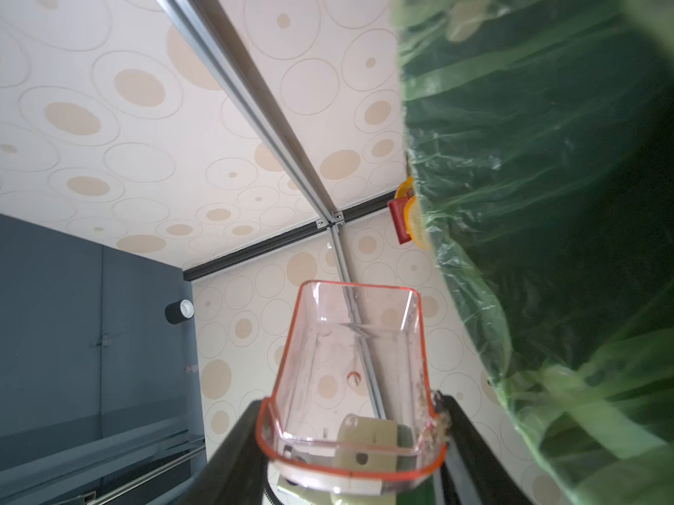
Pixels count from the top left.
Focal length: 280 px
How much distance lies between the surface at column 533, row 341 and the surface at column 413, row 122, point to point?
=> 15 cm
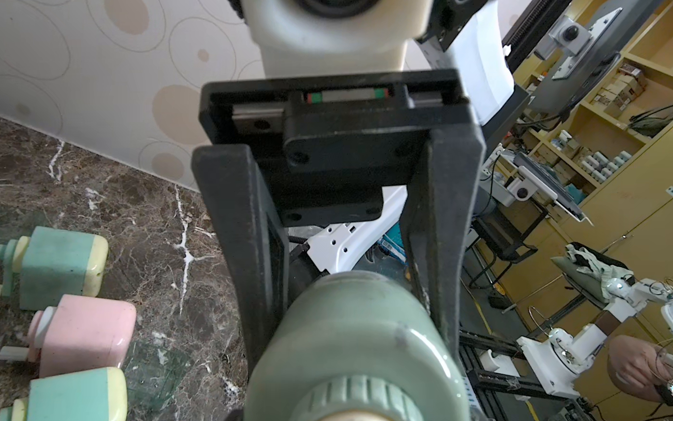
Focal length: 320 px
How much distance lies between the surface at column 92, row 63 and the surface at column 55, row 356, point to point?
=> 46 cm
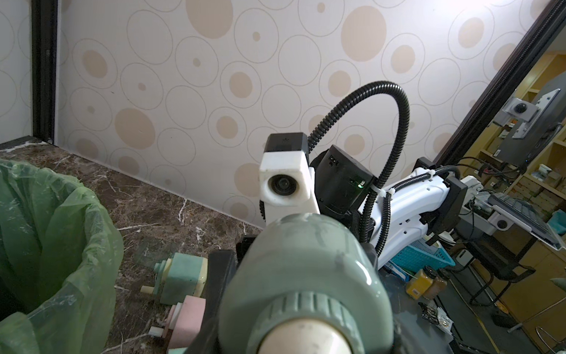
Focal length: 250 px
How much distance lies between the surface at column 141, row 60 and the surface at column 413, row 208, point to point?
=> 69 cm
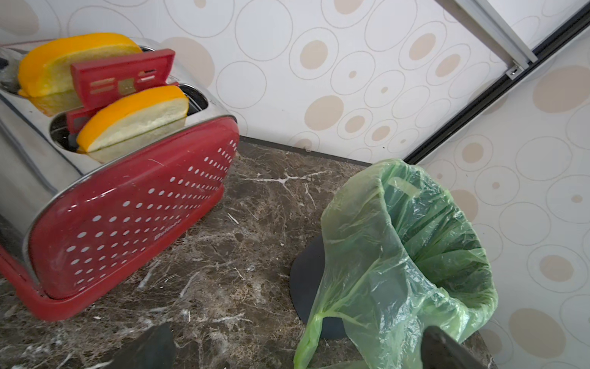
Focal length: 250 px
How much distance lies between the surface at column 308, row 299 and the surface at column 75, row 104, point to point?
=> 36 cm
